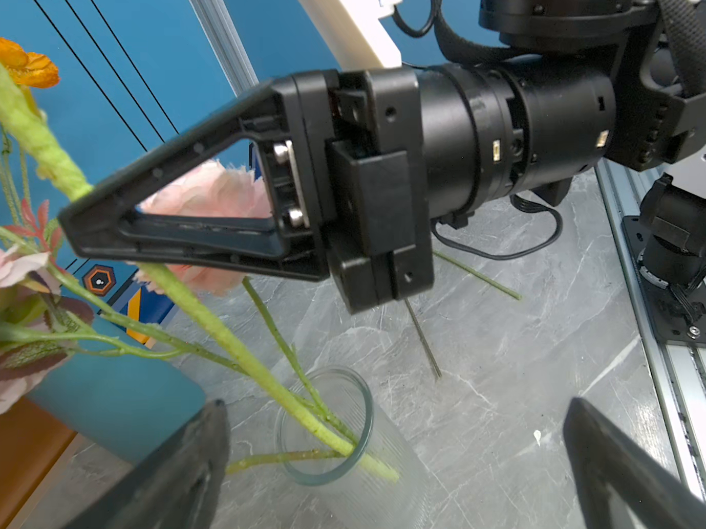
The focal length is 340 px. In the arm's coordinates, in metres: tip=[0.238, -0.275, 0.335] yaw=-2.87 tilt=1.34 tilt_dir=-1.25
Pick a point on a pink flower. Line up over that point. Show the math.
Pink flower: at (227, 184)
Where the gripper would land: below the picture
Gap right in the picture ~ -0.067 m
Gap up in the picture ~ 0.086 m
Picture right, in the arm's axes = (cos(yaw), sin(yaw)) = (cos(-2.87), sin(-2.87)) = (-0.963, -0.268)
Picture up, in the arm's axes = (-sin(yaw), cos(yaw)) = (0.268, -0.963)
Move = gap right * picture right + gap up * picture up = -0.067 * (-0.963, -0.268) + 0.086 * (0.268, -0.963) = (0.088, -0.065) m
Target = tip + move = (0.238, -0.275) + (0.088, -0.065) = (0.326, -0.340) m
Distance to move = sqrt(0.088**2 + (-0.065)**2) = 0.109 m
Already lined up (within 0.02 m)? 0.109 >= 0.02, so no
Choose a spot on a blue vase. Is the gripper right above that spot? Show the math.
Blue vase: at (125, 399)
Where the gripper would land: below the picture
Gap right in the picture ~ -0.333 m
Gap up in the picture ~ 0.127 m
Picture right, in the arm's axes = (cos(yaw), sin(yaw)) = (cos(-2.87), sin(-2.87)) = (-0.963, -0.268)
Picture up, in the arm's axes = (-sin(yaw), cos(yaw)) = (0.268, -0.963)
Move = gap right * picture right + gap up * picture up = -0.333 * (-0.963, -0.268) + 0.127 * (0.268, -0.963) = (0.355, -0.033) m
Target = tip + move = (0.238, -0.275) + (0.355, -0.033) = (0.593, -0.308) m
Distance to move = sqrt(0.355**2 + (-0.033)**2) = 0.357 m
Lined up (within 0.02 m)? 0.357 >= 0.02, so no
